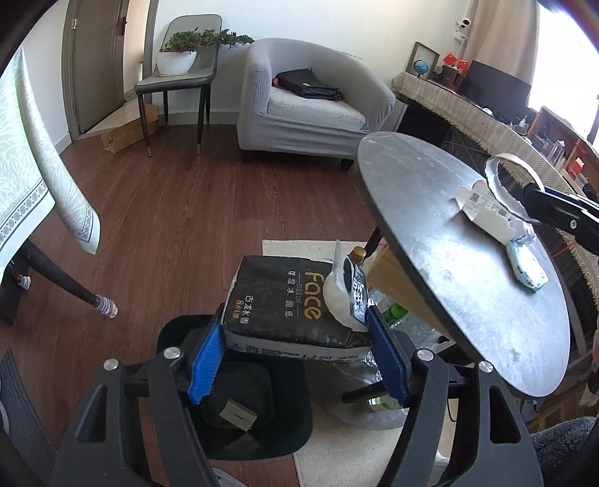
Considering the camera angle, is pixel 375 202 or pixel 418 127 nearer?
pixel 375 202

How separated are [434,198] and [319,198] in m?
0.839

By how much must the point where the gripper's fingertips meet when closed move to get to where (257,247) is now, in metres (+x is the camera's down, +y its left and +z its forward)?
(-0.036, 0.138, 0.655)

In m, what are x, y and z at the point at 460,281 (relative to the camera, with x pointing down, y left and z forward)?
(0.026, -0.127, 0.145)

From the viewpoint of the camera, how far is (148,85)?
71.4 cm

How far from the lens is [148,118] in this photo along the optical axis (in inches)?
44.67

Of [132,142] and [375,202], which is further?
[132,142]

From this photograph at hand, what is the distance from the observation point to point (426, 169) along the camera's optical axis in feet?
0.895

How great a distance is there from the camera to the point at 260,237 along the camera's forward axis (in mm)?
820

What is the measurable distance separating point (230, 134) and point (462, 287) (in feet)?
4.911

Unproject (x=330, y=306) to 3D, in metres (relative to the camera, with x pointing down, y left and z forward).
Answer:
(0.027, -0.015, 0.104)

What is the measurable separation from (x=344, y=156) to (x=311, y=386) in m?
1.059

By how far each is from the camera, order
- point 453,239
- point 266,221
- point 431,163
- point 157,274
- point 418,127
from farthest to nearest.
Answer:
point 418,127 > point 266,221 > point 157,274 > point 431,163 > point 453,239

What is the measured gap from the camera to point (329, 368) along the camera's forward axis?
44.8cm

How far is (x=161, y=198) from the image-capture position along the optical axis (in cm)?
84.0

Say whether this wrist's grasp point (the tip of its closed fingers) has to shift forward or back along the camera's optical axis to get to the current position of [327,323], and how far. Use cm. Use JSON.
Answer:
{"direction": "back", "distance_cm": 3.1}

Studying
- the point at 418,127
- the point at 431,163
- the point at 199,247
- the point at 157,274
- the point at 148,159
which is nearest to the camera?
the point at 431,163

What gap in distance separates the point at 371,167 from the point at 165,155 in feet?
4.021

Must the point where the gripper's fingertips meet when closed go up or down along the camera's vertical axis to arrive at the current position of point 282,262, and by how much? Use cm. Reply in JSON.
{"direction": "up", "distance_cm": 2.7}

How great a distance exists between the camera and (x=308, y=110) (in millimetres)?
876

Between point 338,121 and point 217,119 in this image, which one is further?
point 217,119

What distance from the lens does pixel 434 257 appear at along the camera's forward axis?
154 mm

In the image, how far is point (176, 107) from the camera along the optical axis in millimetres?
1202

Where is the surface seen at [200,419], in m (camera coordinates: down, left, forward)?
(0.392, 0.223, 0.382)

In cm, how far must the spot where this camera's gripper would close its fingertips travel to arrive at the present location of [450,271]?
12.1

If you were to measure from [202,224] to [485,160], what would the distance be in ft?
5.683

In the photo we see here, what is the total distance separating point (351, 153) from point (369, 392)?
3.585 feet
